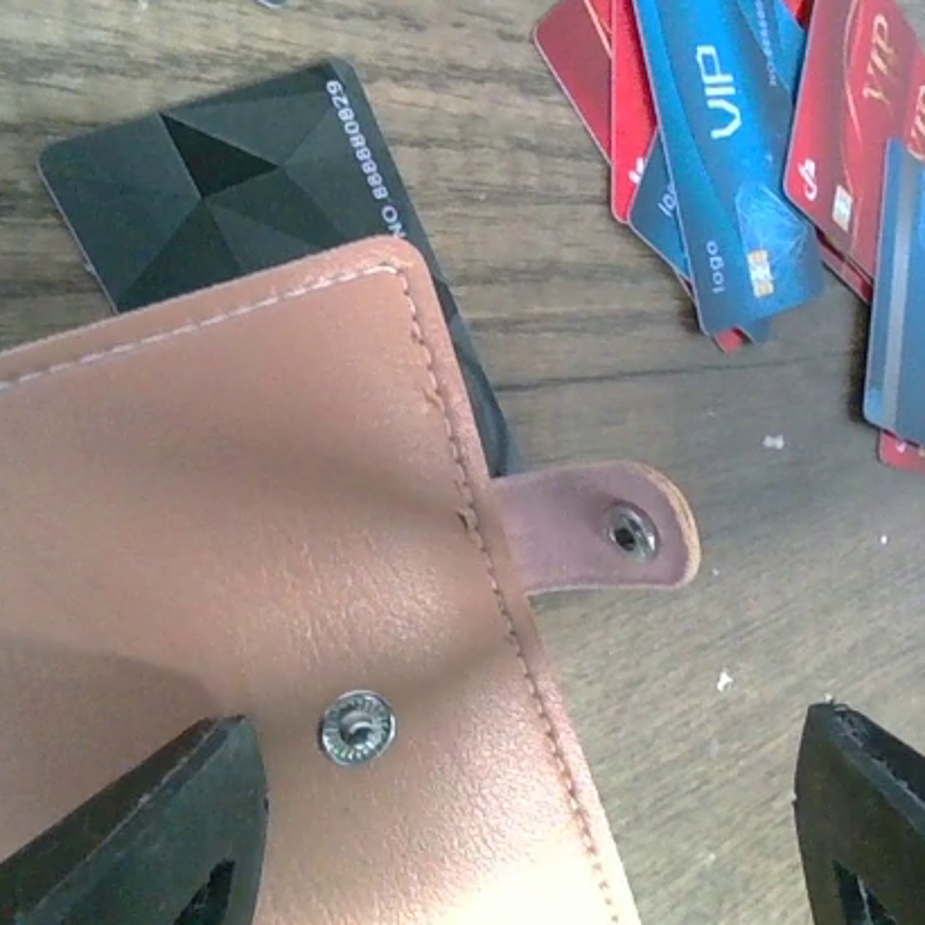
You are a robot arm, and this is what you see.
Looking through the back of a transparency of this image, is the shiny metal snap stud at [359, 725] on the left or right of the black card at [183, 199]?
left
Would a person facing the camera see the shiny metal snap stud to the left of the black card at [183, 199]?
yes
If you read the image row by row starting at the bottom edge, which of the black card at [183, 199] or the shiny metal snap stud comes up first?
the shiny metal snap stud
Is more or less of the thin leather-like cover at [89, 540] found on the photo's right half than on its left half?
less
